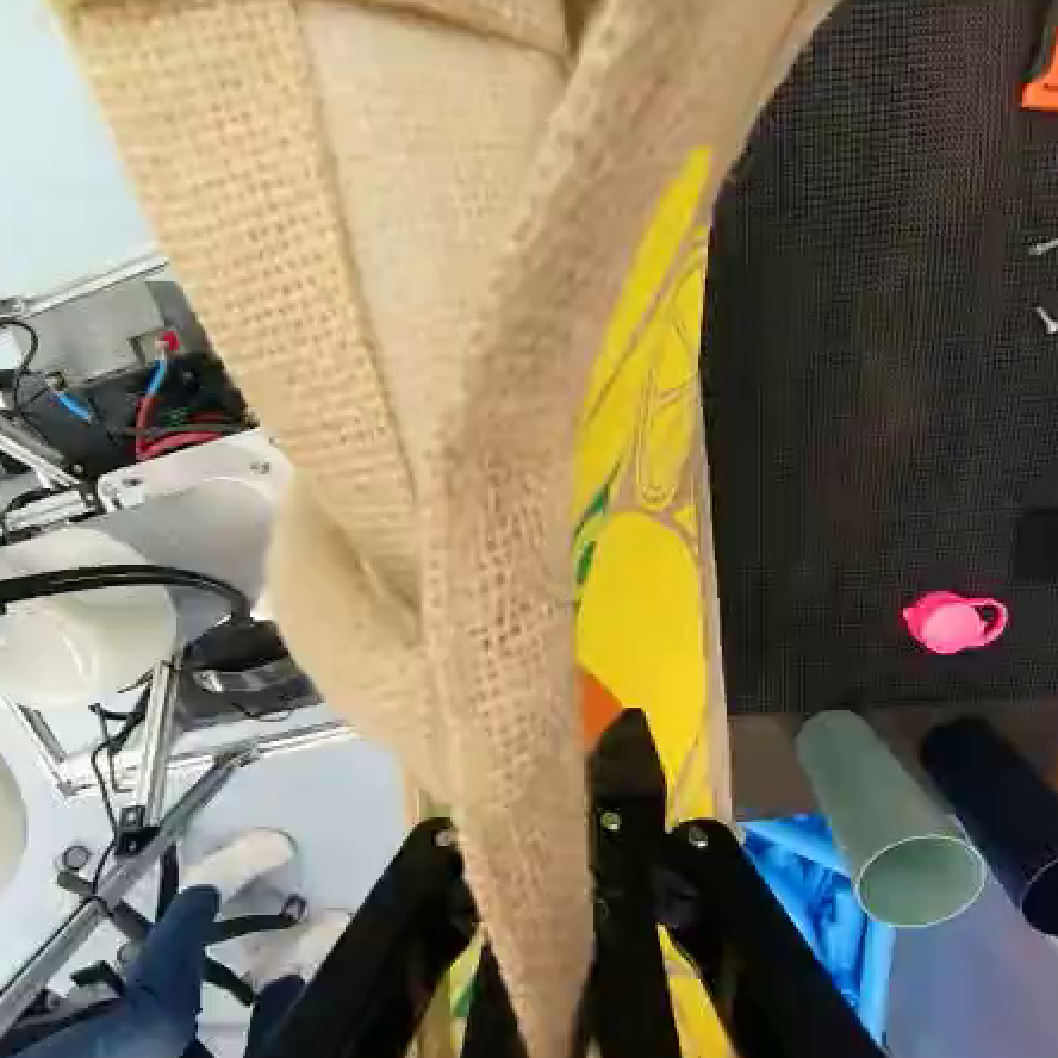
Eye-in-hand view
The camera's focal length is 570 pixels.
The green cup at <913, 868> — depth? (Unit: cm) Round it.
Approx. 44 cm.

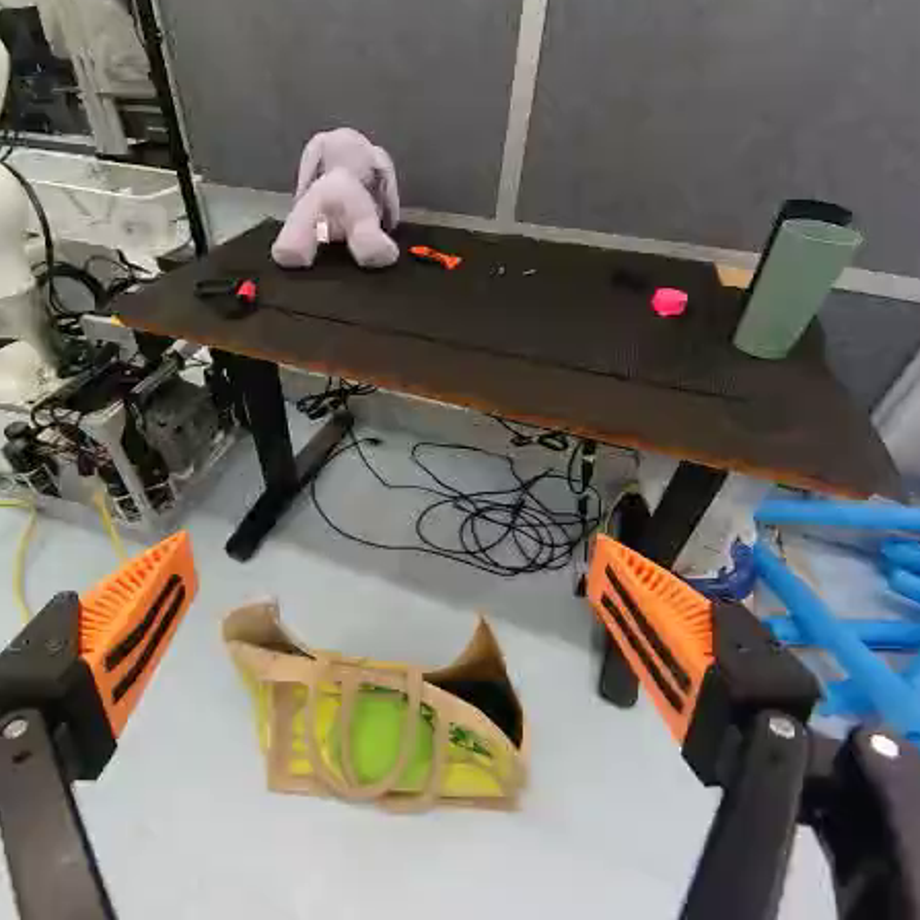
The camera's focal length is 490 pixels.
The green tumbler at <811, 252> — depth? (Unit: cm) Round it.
Approx. 60 cm.

